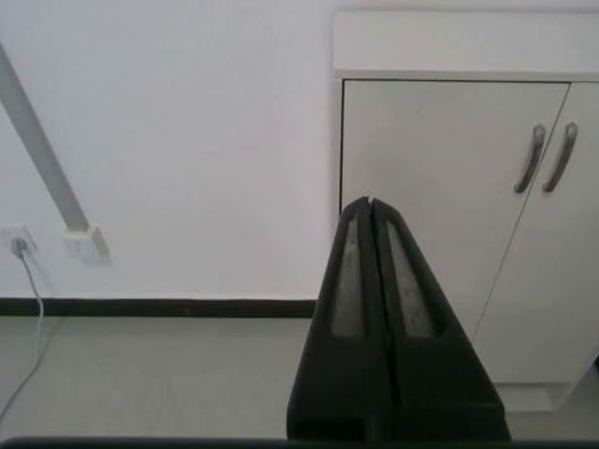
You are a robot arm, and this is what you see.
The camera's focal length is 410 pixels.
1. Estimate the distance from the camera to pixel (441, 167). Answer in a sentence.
That's 45.8 centimeters.
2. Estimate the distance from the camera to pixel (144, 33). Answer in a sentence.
That's 65.7 centimeters.
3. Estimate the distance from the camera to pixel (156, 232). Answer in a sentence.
That's 91.0 centimeters.
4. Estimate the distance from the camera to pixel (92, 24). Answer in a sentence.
That's 65.6 centimeters.
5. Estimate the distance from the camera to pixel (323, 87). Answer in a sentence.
That's 67.1 centimeters.
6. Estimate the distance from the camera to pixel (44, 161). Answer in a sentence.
That's 79.6 centimeters.
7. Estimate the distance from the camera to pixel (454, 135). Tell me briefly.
43.1 centimeters, roughly.
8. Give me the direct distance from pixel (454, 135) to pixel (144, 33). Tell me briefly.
Around 50.5 centimeters.
